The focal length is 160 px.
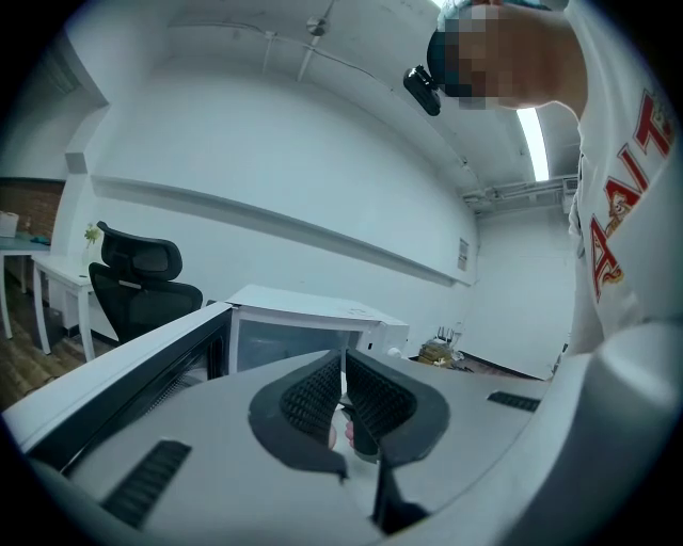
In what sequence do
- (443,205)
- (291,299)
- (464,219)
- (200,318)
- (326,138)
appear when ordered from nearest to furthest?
(200,318)
(291,299)
(326,138)
(443,205)
(464,219)

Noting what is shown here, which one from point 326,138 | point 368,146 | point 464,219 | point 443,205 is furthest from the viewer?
point 464,219

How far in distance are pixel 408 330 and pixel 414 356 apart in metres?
2.431

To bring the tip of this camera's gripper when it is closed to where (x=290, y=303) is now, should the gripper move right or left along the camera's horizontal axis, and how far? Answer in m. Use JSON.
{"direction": "left", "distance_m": 0.135}

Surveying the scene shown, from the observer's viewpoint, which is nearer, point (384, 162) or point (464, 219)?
point (384, 162)

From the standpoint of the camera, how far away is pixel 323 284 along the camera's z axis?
60.87 inches

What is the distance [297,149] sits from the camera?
1184 mm

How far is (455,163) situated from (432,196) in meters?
0.717

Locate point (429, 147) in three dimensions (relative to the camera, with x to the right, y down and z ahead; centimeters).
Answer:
(123.3, -176.7, 177.5)

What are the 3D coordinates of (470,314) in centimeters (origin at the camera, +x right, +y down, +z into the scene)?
(256.8, 84.2, 269.0)

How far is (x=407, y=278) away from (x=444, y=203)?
4.557 feet

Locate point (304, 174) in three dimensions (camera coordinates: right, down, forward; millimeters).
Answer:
(-322, -842, 1238)

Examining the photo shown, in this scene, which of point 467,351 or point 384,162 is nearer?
point 384,162

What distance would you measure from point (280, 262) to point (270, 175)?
73.6 centimetres

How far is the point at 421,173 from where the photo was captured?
6.199ft

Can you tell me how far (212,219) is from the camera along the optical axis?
1.072 m

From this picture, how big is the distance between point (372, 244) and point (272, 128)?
56.81 inches

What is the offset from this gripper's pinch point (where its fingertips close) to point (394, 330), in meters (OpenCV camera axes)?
(0.122, 0.091, 0.270)

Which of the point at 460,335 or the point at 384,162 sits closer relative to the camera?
the point at 384,162

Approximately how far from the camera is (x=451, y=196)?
2.275 metres

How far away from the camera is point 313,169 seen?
1266mm

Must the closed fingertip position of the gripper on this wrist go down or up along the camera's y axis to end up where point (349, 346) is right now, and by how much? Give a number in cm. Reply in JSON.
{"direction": "down", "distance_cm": 15.4}

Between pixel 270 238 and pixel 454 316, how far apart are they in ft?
10.965

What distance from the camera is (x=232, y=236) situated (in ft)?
3.796

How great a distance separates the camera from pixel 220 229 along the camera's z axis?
1109 millimetres

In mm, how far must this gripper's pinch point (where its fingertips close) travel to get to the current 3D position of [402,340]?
343

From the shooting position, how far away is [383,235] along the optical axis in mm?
1644
